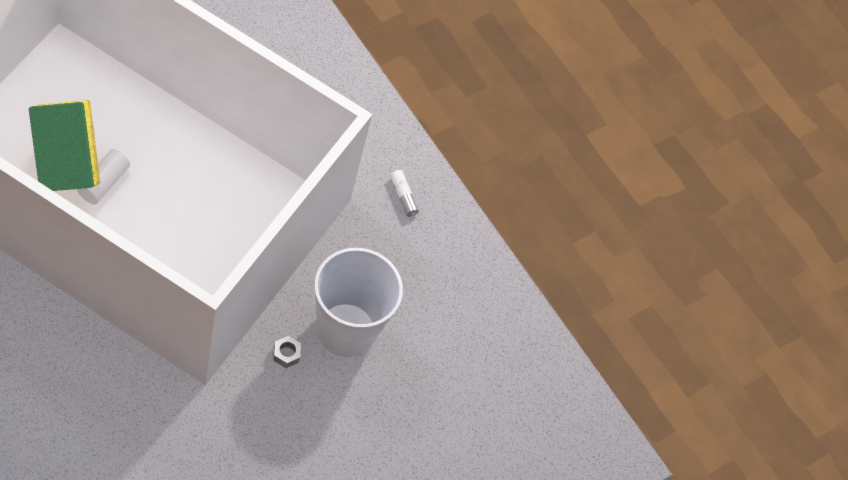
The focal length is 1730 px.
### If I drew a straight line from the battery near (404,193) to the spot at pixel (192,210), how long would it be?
Just about 0.2 metres.

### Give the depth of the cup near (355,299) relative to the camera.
1.7 metres.

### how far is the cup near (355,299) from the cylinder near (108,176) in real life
I'd say 0.3 metres.

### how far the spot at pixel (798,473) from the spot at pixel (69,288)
Around 1.5 metres, point to point.

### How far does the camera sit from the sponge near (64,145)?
I'd estimate 1.7 metres.

